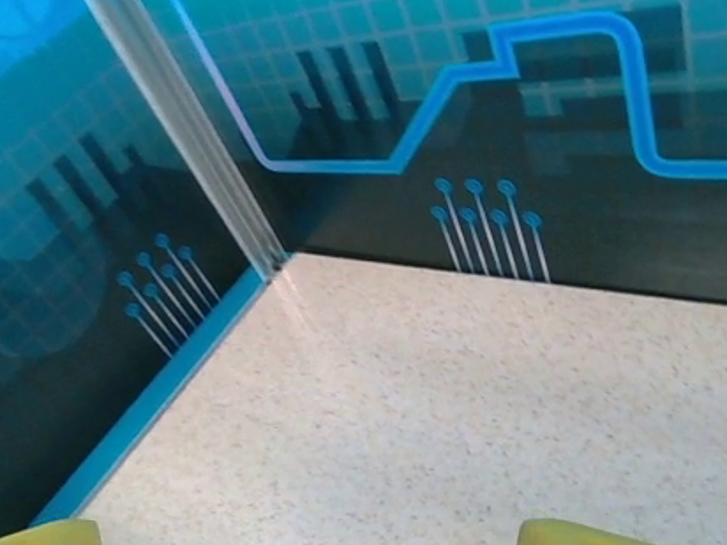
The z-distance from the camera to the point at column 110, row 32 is 80.6 cm.
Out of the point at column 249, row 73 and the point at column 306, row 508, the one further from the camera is the point at column 249, row 73.
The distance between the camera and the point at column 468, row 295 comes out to 80.2 cm.
